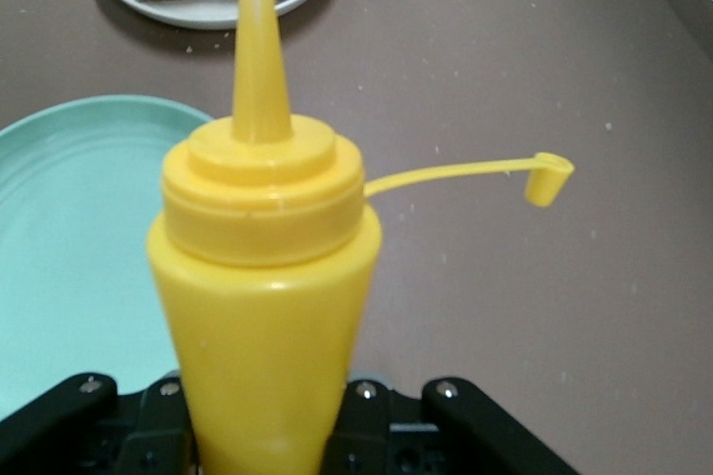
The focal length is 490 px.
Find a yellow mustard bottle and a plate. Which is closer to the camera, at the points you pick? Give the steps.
Yellow mustard bottle: pixel (265, 234), depth ~ 7.4 cm
Plate: pixel (34, 294), depth ~ 25.8 cm
Comparison: 7.4 < 25.8
Closer: yellow mustard bottle
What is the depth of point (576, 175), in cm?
31.3
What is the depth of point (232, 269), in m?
0.07
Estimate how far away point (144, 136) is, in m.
0.30
